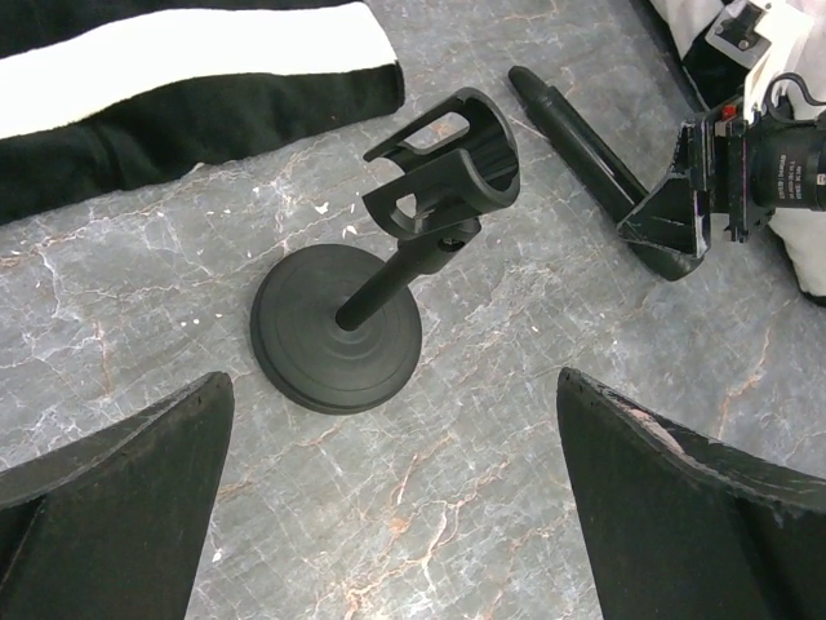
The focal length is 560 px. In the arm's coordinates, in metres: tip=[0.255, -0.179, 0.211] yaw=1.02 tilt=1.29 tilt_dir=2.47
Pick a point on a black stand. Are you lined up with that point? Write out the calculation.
Black stand: pixel (336, 319)
Where the gripper would land if lowered straight down: (266, 465)
Gap right in the picture ≈ 0.032 m
Gap up in the picture ≈ 0.085 m
Picture right, in the arm's axes = (cos(yaw), sin(yaw)) = (cos(1.02), sin(1.02)) = (0.523, 0.852)
Picture up, in the arm's axes = (-sin(yaw), cos(yaw)) = (-0.852, 0.523)
Move = gap right × picture right + gap up × picture up = 0.032 × (0.523, 0.852) + 0.085 × (-0.852, 0.523) = (-0.056, 0.072) m
New position = tip + move = (0.255, -0.179) + (-0.056, 0.072) = (0.199, -0.107) m
Length of the move = √((-0.056)² + 0.072²) = 0.091 m
Lined up (within 0.02 m)? 0.091 ≥ 0.02, so no
